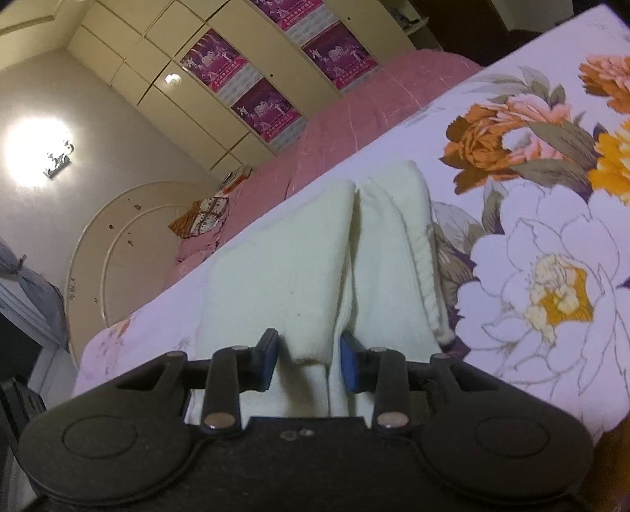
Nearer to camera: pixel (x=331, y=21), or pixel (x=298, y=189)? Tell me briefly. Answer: Between pixel (x=331, y=21) and pixel (x=298, y=189), the one that comes first in depth is pixel (x=298, y=189).
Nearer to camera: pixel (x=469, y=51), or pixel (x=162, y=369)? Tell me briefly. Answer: Between pixel (x=469, y=51) and pixel (x=162, y=369), the one that comes first in depth is pixel (x=162, y=369).
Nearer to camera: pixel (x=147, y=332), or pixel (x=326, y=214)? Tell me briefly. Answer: Between pixel (x=147, y=332) and pixel (x=326, y=214), the one that comes first in depth is pixel (x=326, y=214).
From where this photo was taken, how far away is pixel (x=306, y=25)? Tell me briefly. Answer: The camera is separated from pixel (x=306, y=25) by 1594 millimetres.
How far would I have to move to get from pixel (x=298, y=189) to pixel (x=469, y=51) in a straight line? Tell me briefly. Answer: The direct distance between pixel (x=298, y=189) and pixel (x=469, y=51) works out to 2400 millimetres.
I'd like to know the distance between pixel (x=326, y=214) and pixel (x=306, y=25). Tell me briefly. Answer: In the real scene, pixel (x=326, y=214) and pixel (x=306, y=25) are separated by 2250 millimetres, point to point.
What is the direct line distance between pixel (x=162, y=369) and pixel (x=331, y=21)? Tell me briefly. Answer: Straight-line distance, pixel (x=162, y=369) to pixel (x=331, y=21): 2378 millimetres.
